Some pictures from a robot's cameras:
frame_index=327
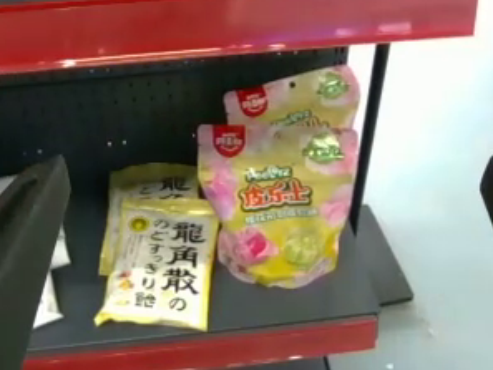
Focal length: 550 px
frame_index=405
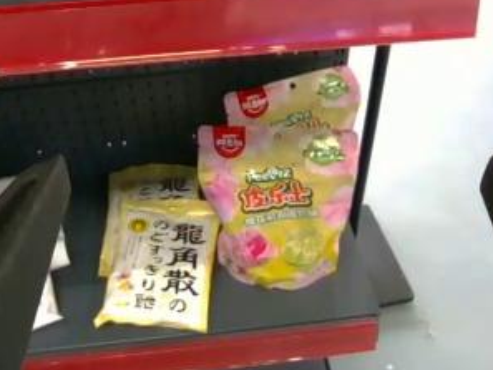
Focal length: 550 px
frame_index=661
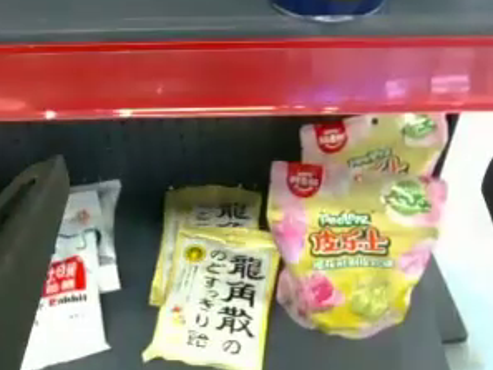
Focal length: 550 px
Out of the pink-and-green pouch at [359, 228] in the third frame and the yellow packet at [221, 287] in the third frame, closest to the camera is the pink-and-green pouch.
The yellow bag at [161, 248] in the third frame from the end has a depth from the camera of 69.5 centimeters.
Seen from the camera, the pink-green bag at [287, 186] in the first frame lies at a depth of 60.0 centimeters.
